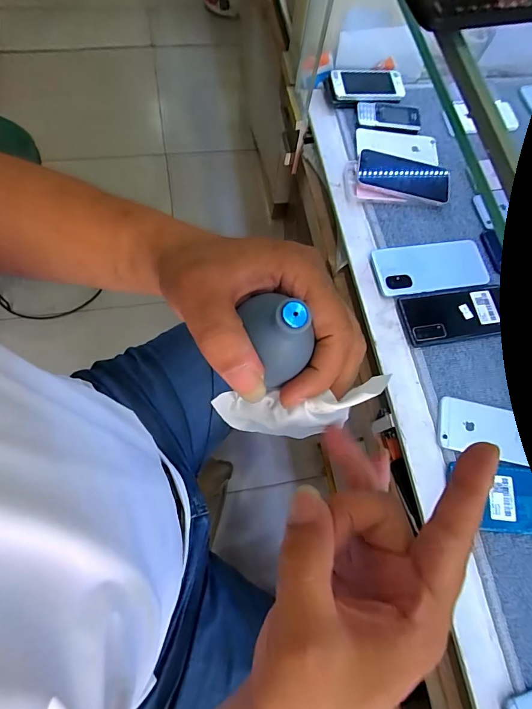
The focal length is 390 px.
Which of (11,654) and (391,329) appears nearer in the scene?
(11,654)

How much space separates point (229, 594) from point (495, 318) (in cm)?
51.4

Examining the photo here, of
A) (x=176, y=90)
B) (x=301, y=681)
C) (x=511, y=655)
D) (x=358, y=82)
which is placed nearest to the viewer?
(x=301, y=681)

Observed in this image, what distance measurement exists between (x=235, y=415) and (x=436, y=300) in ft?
1.377

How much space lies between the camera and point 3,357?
259mm

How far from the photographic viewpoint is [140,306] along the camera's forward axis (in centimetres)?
117.0

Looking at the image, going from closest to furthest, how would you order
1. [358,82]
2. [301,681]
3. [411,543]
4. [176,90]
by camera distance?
[301,681], [411,543], [358,82], [176,90]

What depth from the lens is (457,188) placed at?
619mm

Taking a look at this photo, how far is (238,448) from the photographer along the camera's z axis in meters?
1.083

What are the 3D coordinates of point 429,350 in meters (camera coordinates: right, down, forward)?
(0.220, -0.006, 0.518)

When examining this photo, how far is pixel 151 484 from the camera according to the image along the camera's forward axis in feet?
1.218

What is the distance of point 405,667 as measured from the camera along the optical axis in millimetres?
162

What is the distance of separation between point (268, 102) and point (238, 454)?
4.314 feet

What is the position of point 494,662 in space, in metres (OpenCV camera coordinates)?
(0.242, 0.326, 0.408)

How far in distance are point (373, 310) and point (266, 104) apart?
4.386ft

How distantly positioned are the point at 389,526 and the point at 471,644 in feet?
1.141

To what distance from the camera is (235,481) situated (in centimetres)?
105.0

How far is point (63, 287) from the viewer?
3.626 ft

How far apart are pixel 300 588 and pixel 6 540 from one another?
5.54 inches

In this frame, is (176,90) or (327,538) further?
(176,90)

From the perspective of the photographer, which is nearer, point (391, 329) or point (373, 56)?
point (391, 329)

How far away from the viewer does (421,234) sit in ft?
1.912

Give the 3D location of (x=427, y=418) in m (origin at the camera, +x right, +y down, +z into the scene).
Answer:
(0.206, 0.082, 0.490)
